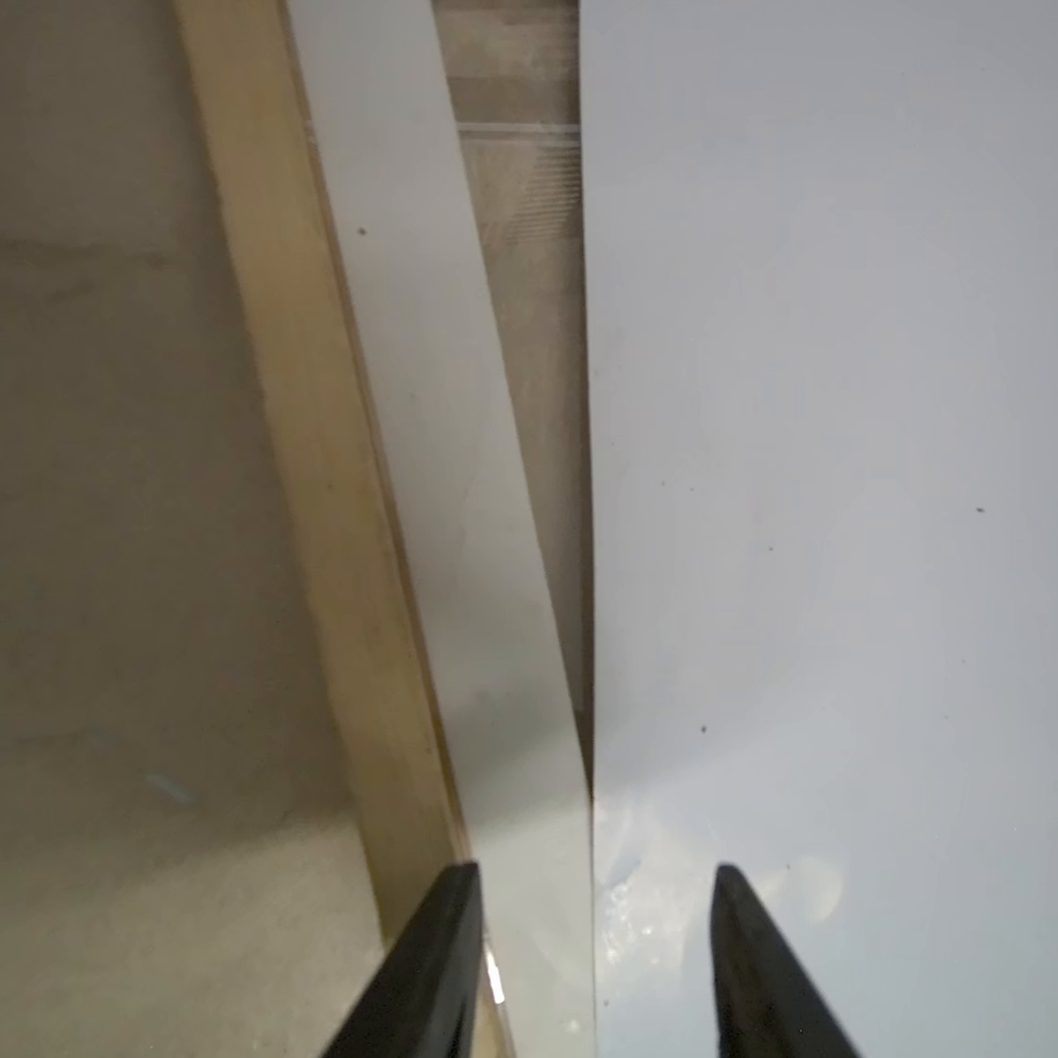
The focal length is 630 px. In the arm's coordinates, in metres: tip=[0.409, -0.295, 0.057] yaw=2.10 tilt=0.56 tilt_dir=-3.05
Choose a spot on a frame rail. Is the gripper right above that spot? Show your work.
Frame rail: pixel (310, 390)
Spot straight below the gripper: (538, 809)
Gap right in the image ≈ -0.042 m
Gap up in the image ≈ 0.077 m
Image right, in the arm's axes = (cos(yaw), sin(yaw)) = (cos(2.10), sin(2.10)) = (-0.505, 0.863)
Image up, in the arm's axes = (-sin(yaw), cos(yaw)) = (-0.863, -0.505)
Move = gap right × image right + gap up × image up = -0.042 × (-0.505, 0.863) + 0.077 × (-0.863, -0.505) = (-0.045, -0.075) m
Goal = tip + move = (0.409, -0.295) + (-0.045, -0.075) = (0.364, -0.370) m
Distance to move = √((-0.045)² + (-0.075)²) = 0.087 m
Lined up (within 0.02 m)? 0.087 ≥ 0.02, so no
